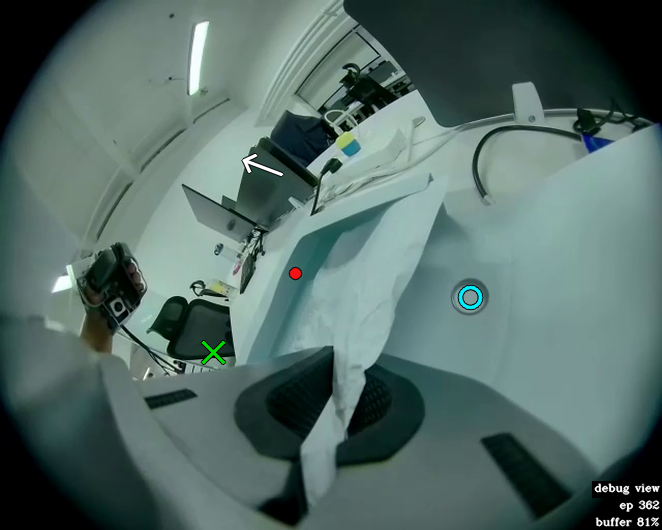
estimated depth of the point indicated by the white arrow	252.4 cm
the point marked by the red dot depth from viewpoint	24.8 cm
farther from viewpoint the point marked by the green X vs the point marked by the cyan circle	the point marked by the green X
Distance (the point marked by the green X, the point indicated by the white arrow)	342.7 cm
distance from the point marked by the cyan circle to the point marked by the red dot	22.6 cm
